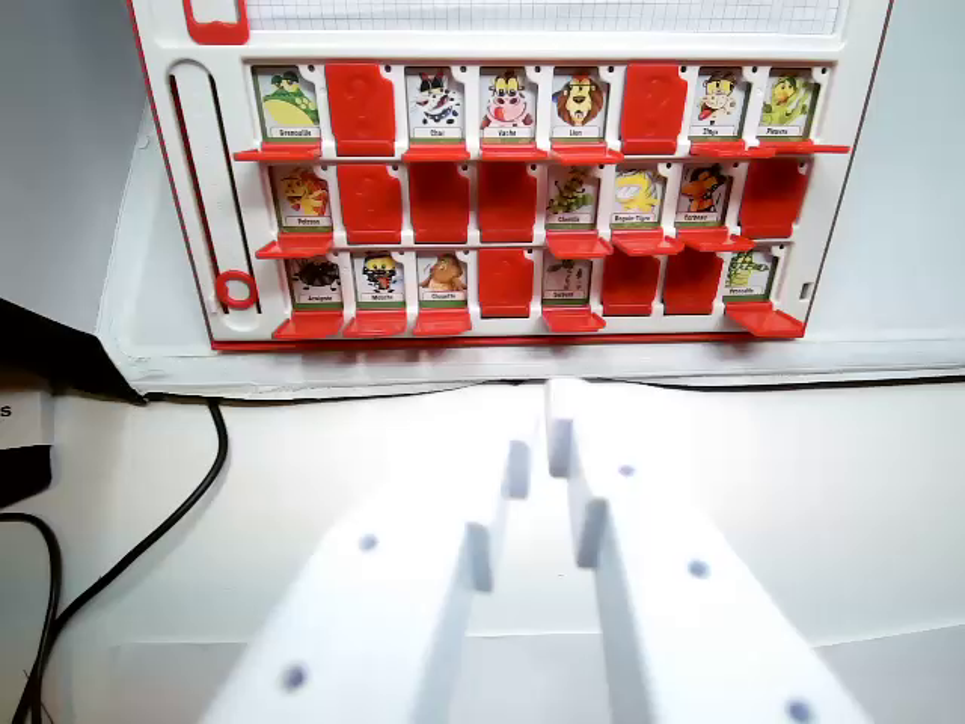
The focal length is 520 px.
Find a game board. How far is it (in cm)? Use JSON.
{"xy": [513, 183], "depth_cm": 24.3}
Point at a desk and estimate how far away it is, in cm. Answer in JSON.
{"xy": [784, 468], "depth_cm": 27.5}
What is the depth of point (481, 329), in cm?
27.4
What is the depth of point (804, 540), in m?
0.262
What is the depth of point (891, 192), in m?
0.304
